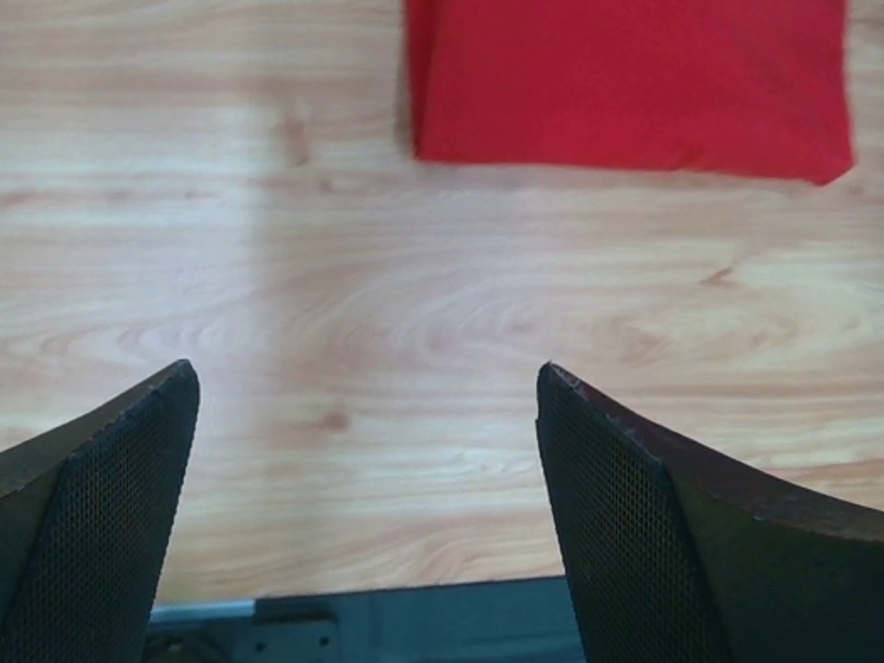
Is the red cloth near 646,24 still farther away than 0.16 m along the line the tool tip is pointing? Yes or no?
Yes.
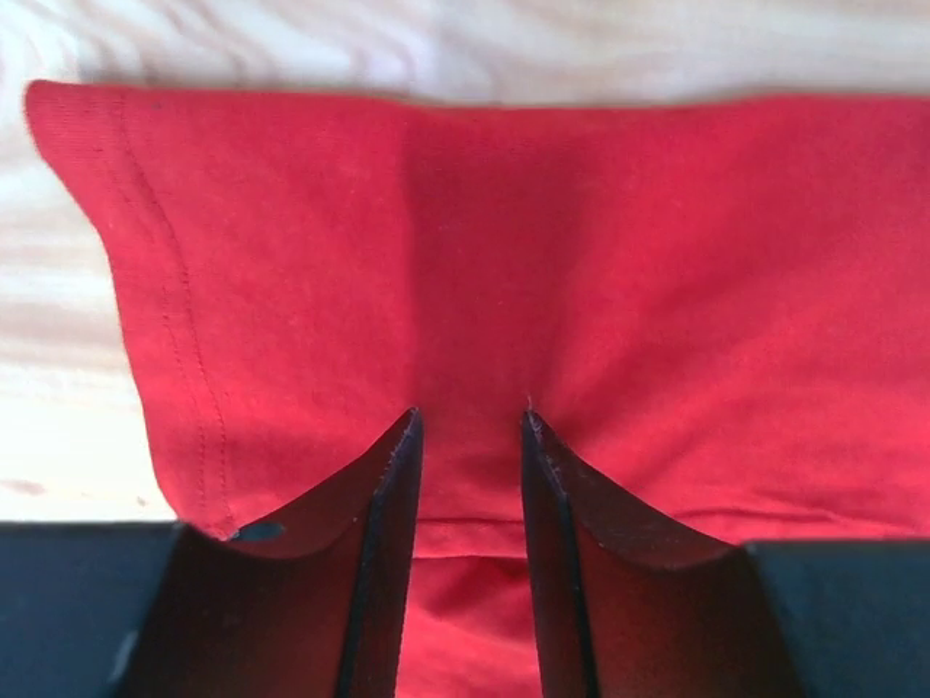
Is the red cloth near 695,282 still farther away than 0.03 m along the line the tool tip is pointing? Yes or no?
No.
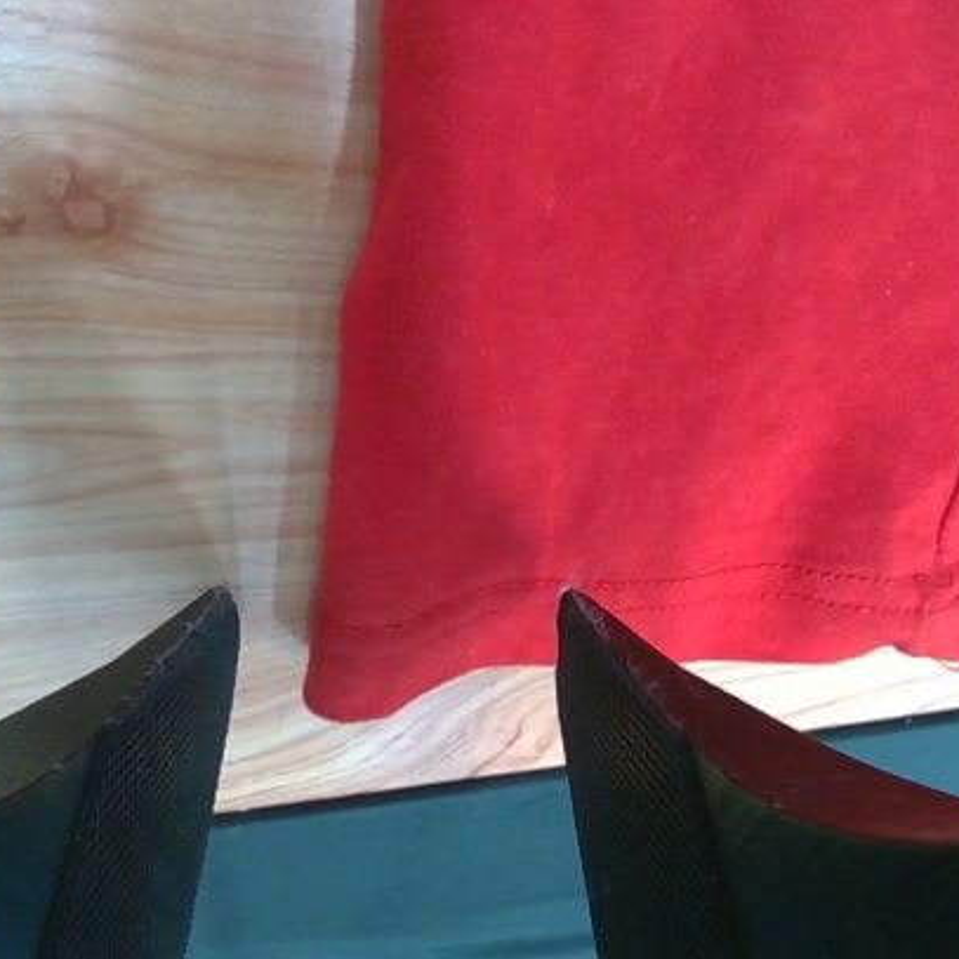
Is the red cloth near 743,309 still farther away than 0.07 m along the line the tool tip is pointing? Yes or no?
No.
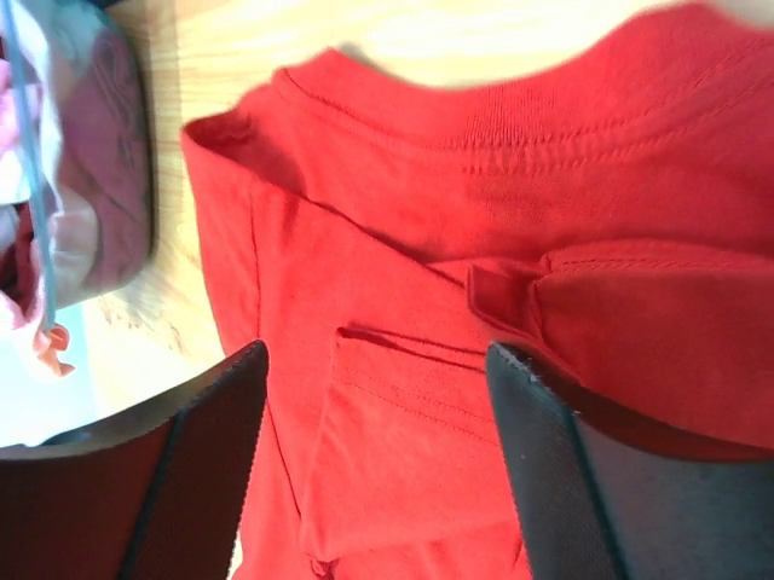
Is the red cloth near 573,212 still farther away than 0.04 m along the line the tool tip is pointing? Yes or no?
No.
